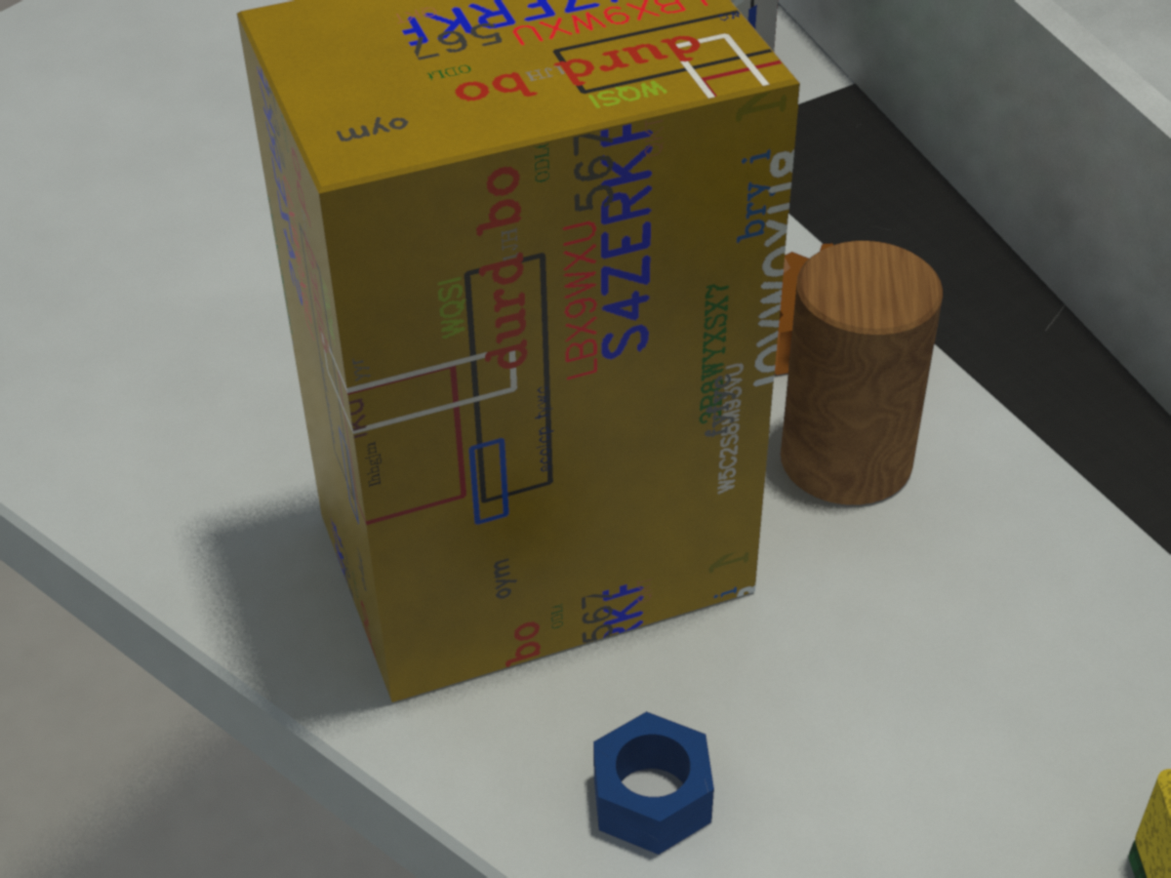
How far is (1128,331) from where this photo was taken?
1.634 ft

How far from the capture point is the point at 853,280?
0.438 meters

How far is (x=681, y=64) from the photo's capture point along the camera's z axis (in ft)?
1.128

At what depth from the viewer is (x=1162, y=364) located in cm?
48.7

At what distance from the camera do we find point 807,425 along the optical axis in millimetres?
455

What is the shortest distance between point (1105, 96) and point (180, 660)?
0.286m

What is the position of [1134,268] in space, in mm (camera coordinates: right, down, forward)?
(151, -47, 487)

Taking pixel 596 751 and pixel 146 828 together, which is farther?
pixel 146 828

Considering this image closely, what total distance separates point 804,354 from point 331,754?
5.97 inches

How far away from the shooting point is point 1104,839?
0.395 meters

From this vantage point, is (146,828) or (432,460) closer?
(432,460)

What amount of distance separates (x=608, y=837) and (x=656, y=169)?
15.2 centimetres

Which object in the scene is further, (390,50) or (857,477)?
(857,477)

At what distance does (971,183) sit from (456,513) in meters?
0.246

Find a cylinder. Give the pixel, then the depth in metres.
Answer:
[859, 371], 0.434 metres

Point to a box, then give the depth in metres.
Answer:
(528, 307), 0.354 metres

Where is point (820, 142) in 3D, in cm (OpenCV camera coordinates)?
(7.8, -9.8, 58.4)

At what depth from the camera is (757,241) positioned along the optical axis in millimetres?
365

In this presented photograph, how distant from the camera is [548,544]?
0.405 meters
